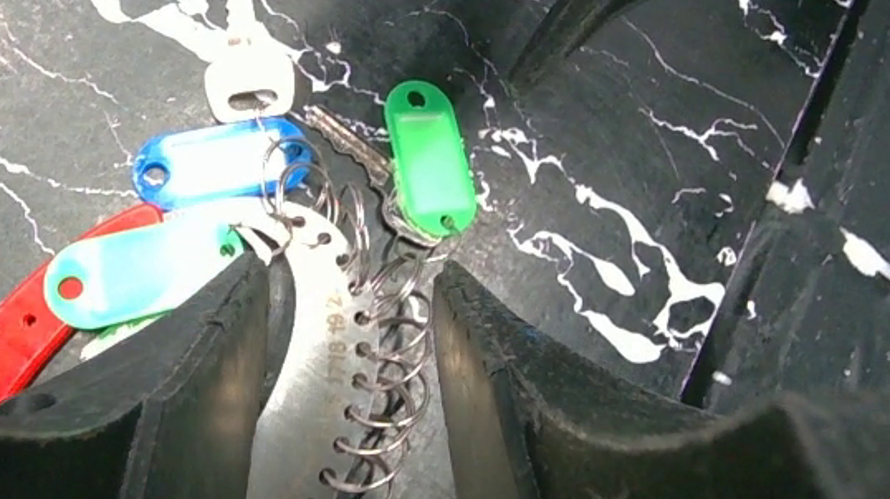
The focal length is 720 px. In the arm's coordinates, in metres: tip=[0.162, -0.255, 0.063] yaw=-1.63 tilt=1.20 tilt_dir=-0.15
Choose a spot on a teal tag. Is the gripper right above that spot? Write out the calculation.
Teal tag: at (131, 273)
Where the gripper would land: (309, 302)
Offset right in the picture ~ -0.045 m
Offset up in the picture ~ 0.004 m
Picture right, in the arm's axes = (cos(yaw), sin(yaw)) = (cos(-1.63), sin(-1.63)) = (-0.059, -0.998)
Picture up, in the arm's axes = (-sin(yaw), cos(yaw)) = (0.998, -0.059)
Move = offset right * picture right + offset up * picture up = -0.045 * (-0.059, -0.998) + 0.004 * (0.998, -0.059) = (0.007, 0.045) m
New position = tip + move = (0.162, -0.255) + (0.007, 0.045) = (0.169, -0.210) m
Length of the move = sqrt(0.007**2 + 0.045**2) = 0.046 m
Lined up (within 0.02 m)? 0.046 >= 0.02, so no
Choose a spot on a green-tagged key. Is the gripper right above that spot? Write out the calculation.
Green-tagged key: at (437, 202)
Where the gripper would land: (309, 302)
Offset right in the picture ~ 0.036 m
Offset up in the picture ~ 0.030 m
Picture right, in the arm's axes = (cos(yaw), sin(yaw)) = (cos(-1.63), sin(-1.63)) = (-0.059, -0.998)
Picture up, in the arm's axes = (-sin(yaw), cos(yaw)) = (0.998, -0.059)
Move = offset right * picture right + offset up * picture up = 0.036 * (-0.059, -0.998) + 0.030 * (0.998, -0.059) = (0.028, -0.038) m
New position = tip + move = (0.162, -0.255) + (0.028, -0.038) = (0.190, -0.293) m
Length of the move = sqrt(0.028**2 + (-0.038)**2) = 0.047 m
Lined up (within 0.02 m)? 0.047 >= 0.02, so no
